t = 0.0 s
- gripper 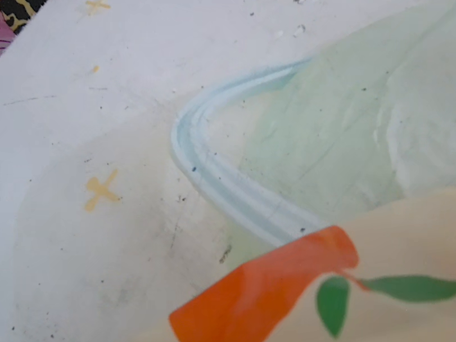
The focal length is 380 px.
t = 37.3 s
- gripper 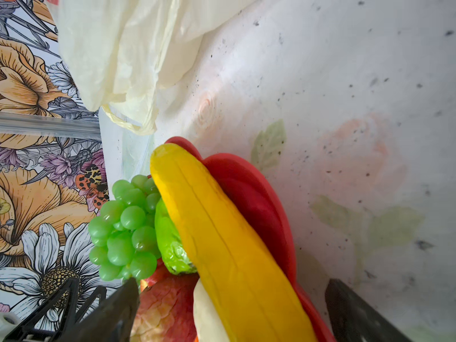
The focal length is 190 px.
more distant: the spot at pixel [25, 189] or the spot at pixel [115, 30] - The spot at pixel [25, 189]
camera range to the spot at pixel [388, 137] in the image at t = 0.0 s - 15.6 centimetres
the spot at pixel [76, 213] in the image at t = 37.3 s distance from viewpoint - 59.6 centimetres
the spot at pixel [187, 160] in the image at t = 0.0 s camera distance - 19.1 centimetres
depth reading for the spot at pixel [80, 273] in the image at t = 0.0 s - 18.1 centimetres
